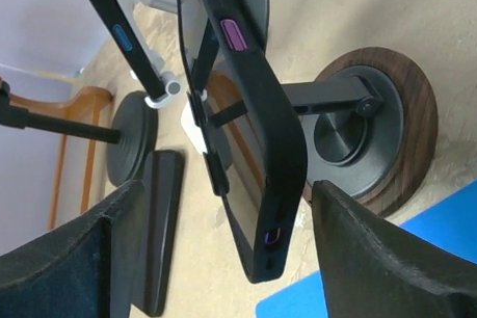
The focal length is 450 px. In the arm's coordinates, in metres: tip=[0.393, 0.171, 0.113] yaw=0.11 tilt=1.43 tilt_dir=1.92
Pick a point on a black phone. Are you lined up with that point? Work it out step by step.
Black phone: pixel (241, 96)
Spot straight below the gripper: (237, 191)
Offset right in the image ≈ 0.031 m
Offset up in the image ≈ 0.017 m
Image right, in the arm's axes = (cos(yaw), sin(yaw)) = (cos(0.11), sin(0.11)) = (0.994, 0.110)
Image up, in the arm's axes = (-sin(yaw), cos(yaw)) = (-0.110, 0.994)
Move = offset right · image right + offset up · image up = 0.031 · (0.994, 0.110) + 0.017 · (-0.110, 0.994) = (0.029, 0.020) m
Goal = tip + move = (0.393, 0.171) + (0.029, 0.020) = (0.422, 0.191) m
Distance to move = √(0.029² + 0.020²) = 0.035 m
Lined up (within 0.02 m)? 0.035 ≥ 0.02, so no
